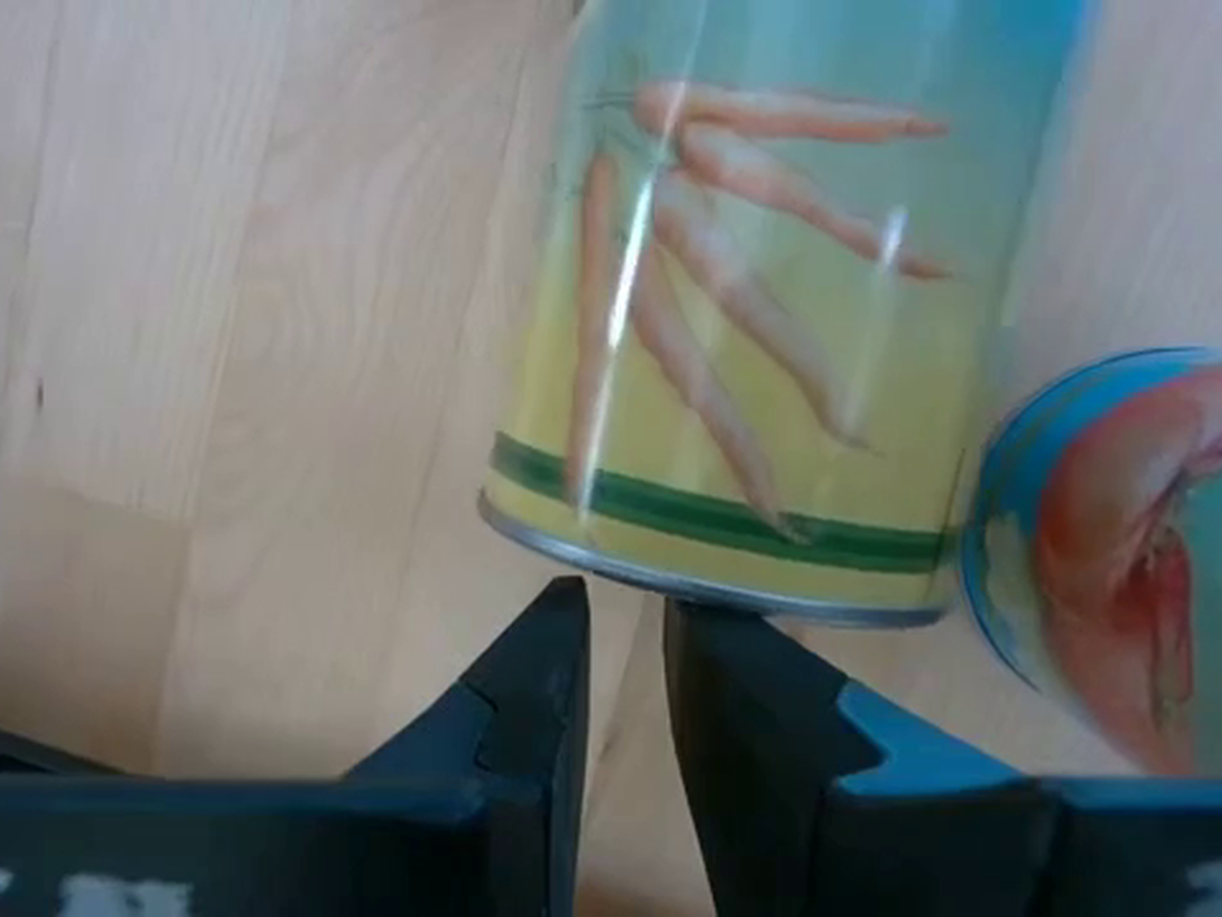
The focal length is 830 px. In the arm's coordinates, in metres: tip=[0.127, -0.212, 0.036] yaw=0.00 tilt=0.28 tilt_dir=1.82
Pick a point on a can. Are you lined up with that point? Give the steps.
Can: pixel (795, 169)
Spot straight below the gripper: (611, 546)
Gap right in the image ≈ 0.018 m
Gap up in the image ≈ 0.051 m
Image right, in the arm's axes = (cos(yaw), sin(yaw)) = (cos(0.00), sin(0.00)) = (1.000, 0.000)
Image up, in the arm's axes = (-sin(yaw), cos(yaw)) = (0.000, 1.000)
Move = gap right × image right + gap up × image up = 0.018 × (1.000, 0.000) + 0.051 × (0.000, 1.000) = (0.018, 0.051) m
New position = tip + move = (0.127, -0.212) + (0.018, 0.051) = (0.145, -0.161) m
Length of the move = √(0.018² + 0.051²) = 0.054 m
Lined up (within 0.02 m)? 0.054 ≥ 0.02, so no
